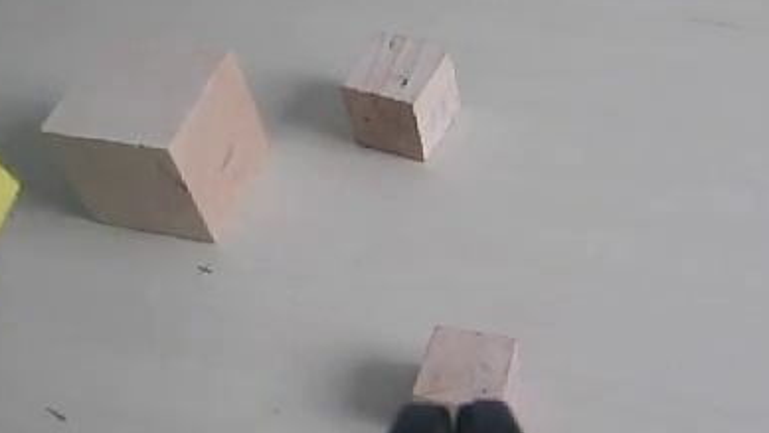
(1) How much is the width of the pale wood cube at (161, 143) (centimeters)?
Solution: Around 11.1 centimeters
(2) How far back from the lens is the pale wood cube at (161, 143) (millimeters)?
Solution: Around 498 millimeters
